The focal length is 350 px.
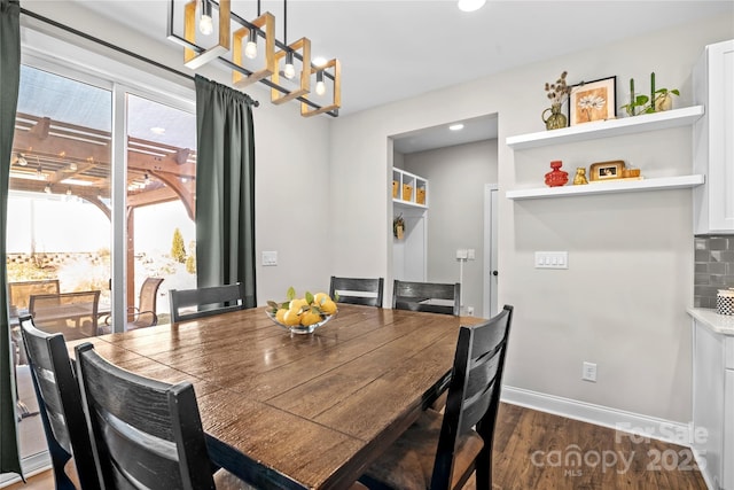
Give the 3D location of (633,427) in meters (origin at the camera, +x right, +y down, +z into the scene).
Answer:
(1.77, 1.21, 2.34)

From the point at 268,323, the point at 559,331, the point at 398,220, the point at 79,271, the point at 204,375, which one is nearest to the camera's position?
the point at 204,375

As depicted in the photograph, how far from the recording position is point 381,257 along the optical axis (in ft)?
11.8

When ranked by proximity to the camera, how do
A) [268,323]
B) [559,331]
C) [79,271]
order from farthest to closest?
[559,331]
[79,271]
[268,323]

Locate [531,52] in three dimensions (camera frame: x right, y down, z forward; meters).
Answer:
(1.21, -1.42, 2.60)

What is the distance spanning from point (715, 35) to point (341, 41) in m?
2.36

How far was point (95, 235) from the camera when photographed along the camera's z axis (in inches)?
88.1

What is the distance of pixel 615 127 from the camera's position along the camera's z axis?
2.28 m

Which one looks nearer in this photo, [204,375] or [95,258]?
[204,375]

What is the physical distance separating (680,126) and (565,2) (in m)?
1.07

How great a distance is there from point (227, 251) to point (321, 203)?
1347 mm

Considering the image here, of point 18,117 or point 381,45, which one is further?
point 381,45

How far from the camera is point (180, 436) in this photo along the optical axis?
0.58 metres

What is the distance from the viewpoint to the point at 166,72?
8.22 feet

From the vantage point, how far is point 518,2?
208 cm

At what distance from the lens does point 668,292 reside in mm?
2273

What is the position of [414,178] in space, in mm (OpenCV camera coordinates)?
(631, -881, 4664)

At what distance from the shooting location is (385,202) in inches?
141

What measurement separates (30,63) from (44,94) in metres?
0.16

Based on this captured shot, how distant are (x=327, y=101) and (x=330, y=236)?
1411mm

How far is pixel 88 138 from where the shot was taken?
7.27 feet

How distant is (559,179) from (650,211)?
590 millimetres
